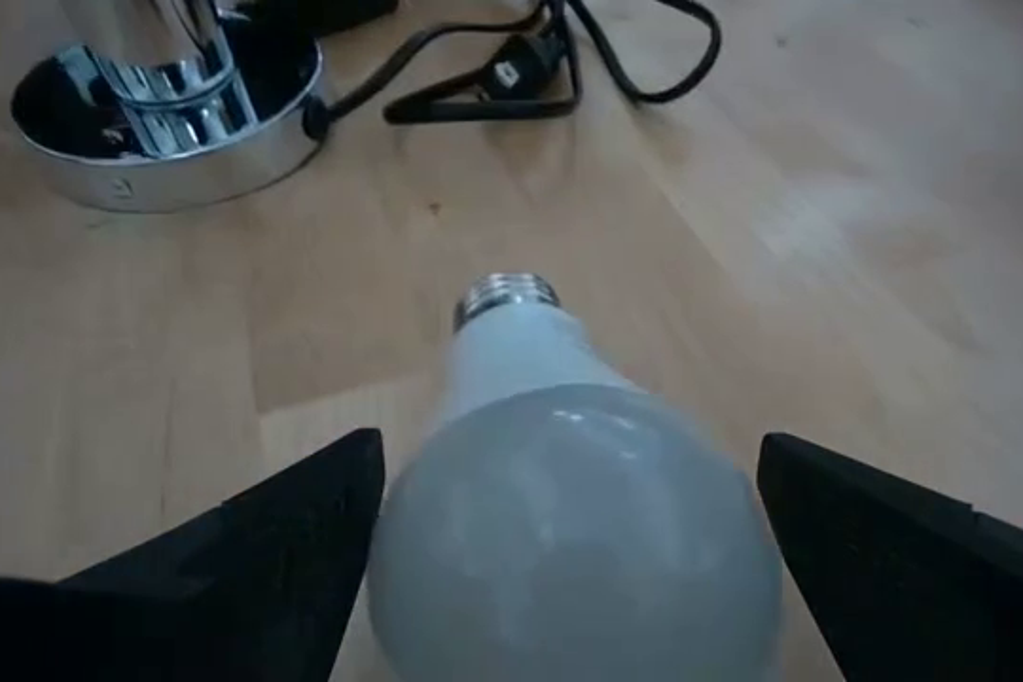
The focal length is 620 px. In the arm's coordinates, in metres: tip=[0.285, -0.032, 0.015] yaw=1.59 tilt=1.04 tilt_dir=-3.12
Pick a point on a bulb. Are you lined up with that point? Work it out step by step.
Bulb: at (563, 506)
Where the gripper would land if lowered straight down: (574, 450)
Offset right in the picture ~ -0.004 m
Offset up in the picture ~ -0.020 m
Picture right, in the arm's axes = (cos(yaw), sin(yaw)) = (cos(1.59), sin(1.59)) = (-0.019, 1.000)
Picture up, in the arm's axes = (-sin(yaw), cos(yaw)) = (-1.000, -0.019)
Move = offset right * picture right + offset up * picture up = -0.004 * (-0.019, 1.000) + (-0.020) * (-1.000, -0.019) = (0.020, -0.004) m
Goal = tip + move = (0.285, -0.032) + (0.020, -0.004) = (0.305, -0.036) m
Distance to move = sqrt(0.020**2 + (-0.004)**2) = 0.02040 m
Lined up (within 0.02 m)? 0.02040 >= 0.02, so no
